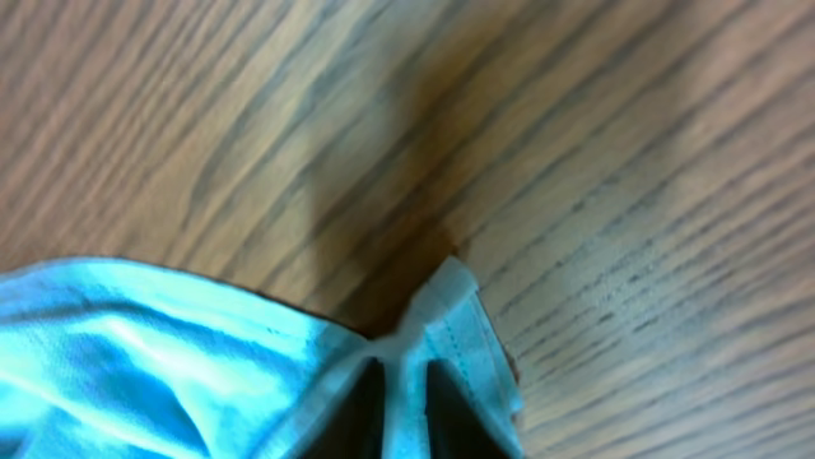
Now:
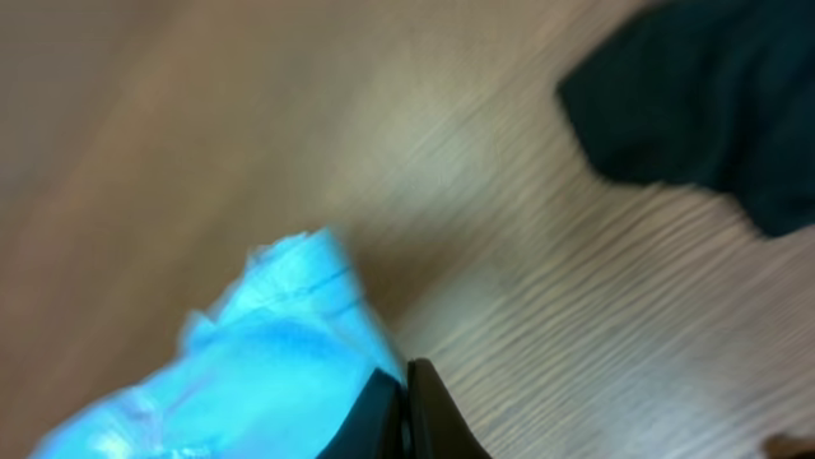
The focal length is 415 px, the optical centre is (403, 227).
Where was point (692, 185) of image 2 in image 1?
out of view
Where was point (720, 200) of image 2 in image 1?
out of view
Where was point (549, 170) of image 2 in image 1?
out of view
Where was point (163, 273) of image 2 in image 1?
out of view
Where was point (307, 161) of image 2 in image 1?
out of view
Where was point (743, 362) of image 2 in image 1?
out of view
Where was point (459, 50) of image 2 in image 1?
out of view
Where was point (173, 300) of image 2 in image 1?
out of view
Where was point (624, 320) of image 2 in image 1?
out of view
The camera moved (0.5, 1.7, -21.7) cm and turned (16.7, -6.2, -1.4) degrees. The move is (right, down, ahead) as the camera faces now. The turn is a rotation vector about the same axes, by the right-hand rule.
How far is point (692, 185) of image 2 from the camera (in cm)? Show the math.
Match in image 1: out of view, so can't triangulate
Depth by eye ≈ 27.4 cm
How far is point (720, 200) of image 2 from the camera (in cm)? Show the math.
Match in image 1: out of view, so can't triangulate
Depth by eye ≈ 27.1 cm
